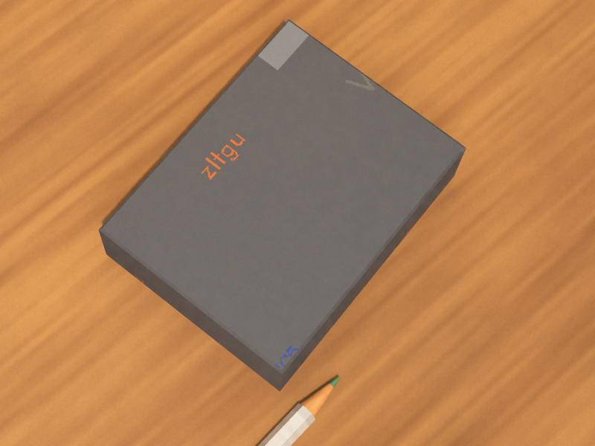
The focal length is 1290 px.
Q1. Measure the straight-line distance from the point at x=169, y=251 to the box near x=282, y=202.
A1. It's about 3.7 cm.

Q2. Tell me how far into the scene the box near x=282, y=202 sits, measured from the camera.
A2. Roughly 38.4 cm.

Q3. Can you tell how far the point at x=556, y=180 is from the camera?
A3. 41.8 cm, roughly.

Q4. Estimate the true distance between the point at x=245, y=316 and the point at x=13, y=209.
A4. Close to 8.8 cm.

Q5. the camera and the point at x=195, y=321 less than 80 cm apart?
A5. yes

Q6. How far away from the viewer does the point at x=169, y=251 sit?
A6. Estimated at 37.8 cm.

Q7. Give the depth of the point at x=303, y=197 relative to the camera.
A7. The point at x=303, y=197 sits about 38.5 cm away.

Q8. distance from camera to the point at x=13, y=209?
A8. 40.7 cm.

